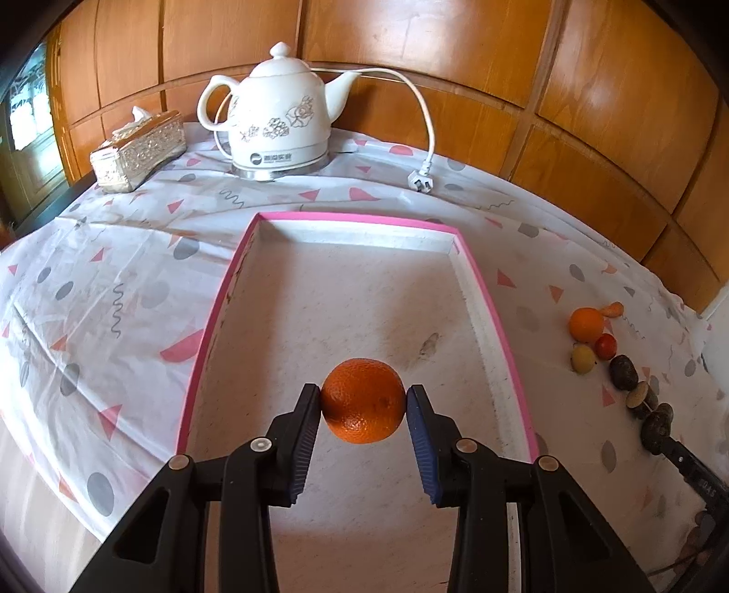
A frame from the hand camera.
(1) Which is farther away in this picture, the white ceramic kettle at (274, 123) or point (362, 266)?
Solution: white ceramic kettle at (274, 123)
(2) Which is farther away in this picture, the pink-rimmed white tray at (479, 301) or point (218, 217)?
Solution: point (218, 217)
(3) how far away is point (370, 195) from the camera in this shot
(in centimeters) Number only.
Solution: 28.8
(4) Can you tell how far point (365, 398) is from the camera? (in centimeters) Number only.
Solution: 10.7
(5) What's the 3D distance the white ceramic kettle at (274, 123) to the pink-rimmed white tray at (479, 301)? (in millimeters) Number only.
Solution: 307
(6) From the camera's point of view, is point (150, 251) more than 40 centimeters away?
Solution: no
